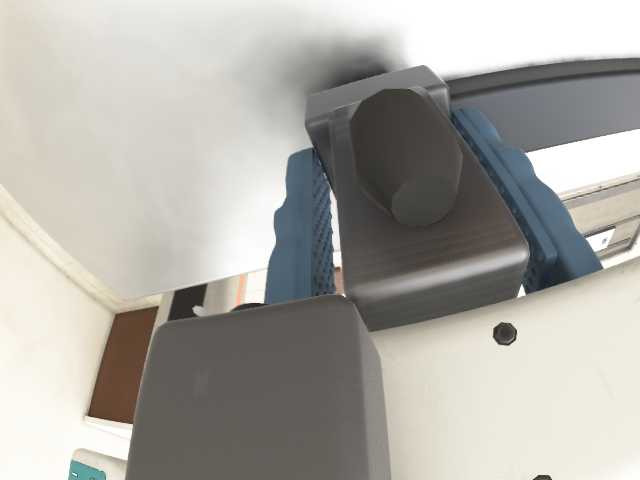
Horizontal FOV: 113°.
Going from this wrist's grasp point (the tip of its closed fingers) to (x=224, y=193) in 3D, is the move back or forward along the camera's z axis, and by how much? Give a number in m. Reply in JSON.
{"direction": "forward", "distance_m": 0.061}

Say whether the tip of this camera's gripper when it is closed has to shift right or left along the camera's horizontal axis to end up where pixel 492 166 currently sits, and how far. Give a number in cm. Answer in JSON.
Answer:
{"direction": "right", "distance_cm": 5.0}

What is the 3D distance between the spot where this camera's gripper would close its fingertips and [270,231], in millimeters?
98

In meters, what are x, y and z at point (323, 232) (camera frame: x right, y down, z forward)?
(0.001, -0.002, 0.106)

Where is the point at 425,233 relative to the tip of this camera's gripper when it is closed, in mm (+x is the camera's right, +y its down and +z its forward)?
(18, 30, -75)

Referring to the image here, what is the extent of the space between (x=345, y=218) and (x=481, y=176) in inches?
1.22

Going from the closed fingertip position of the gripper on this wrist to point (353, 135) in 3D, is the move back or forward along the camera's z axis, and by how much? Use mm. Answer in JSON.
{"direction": "back", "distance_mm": 69}

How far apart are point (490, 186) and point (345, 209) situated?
0.03 m

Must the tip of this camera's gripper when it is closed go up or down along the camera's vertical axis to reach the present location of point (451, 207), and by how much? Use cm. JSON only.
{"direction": "down", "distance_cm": 2.5}

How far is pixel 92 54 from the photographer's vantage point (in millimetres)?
119

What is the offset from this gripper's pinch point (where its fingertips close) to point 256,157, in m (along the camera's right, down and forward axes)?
(-0.037, -0.016, 0.043)

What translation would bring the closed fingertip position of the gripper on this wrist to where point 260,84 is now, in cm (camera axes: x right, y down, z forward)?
(-3.1, -4.6, 1.1)

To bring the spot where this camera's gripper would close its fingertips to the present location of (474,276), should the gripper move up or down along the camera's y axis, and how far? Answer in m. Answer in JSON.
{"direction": "down", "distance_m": 0.037}

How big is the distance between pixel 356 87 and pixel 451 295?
96mm

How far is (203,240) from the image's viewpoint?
0.740 feet

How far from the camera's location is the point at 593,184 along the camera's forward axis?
7.44 inches

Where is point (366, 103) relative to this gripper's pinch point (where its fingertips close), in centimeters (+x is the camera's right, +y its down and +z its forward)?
(0.8, 0.2, -6.9)

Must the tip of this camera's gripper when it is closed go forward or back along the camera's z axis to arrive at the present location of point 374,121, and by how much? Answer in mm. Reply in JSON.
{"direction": "back", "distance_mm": 76}

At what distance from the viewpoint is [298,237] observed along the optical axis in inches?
3.67

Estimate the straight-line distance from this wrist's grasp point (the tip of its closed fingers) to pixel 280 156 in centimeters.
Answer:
5.2
